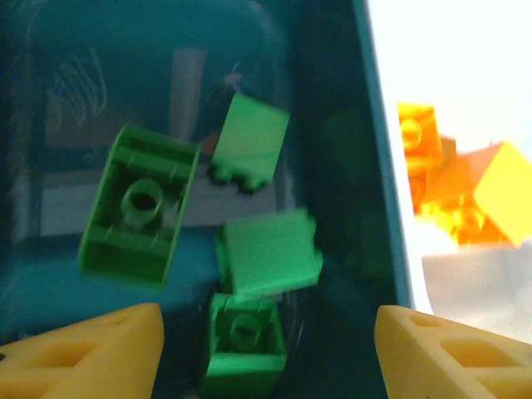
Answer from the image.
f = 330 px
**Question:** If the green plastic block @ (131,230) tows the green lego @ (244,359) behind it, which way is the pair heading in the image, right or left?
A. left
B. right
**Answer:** A.

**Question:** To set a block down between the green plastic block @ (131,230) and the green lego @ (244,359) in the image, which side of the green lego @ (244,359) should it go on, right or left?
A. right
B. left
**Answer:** B.

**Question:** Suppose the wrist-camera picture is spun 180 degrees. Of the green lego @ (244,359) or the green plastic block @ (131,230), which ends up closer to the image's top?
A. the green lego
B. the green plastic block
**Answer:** A.

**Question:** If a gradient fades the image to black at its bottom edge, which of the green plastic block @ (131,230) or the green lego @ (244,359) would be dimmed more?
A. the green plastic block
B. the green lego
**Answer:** B.

